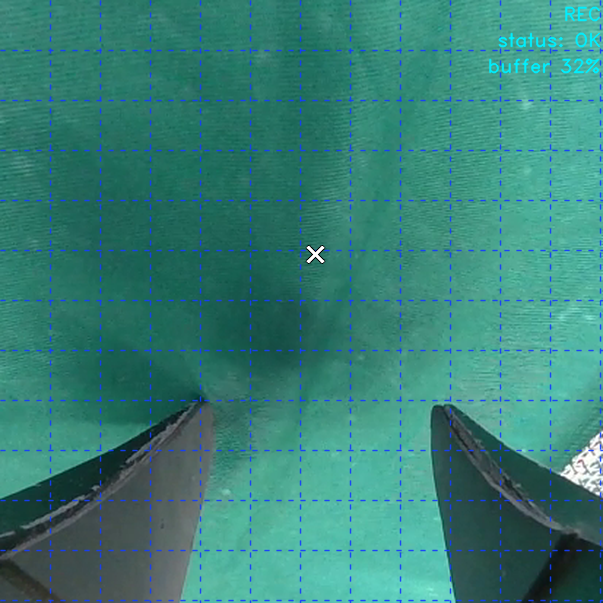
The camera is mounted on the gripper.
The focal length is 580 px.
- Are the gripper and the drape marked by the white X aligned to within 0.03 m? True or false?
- False
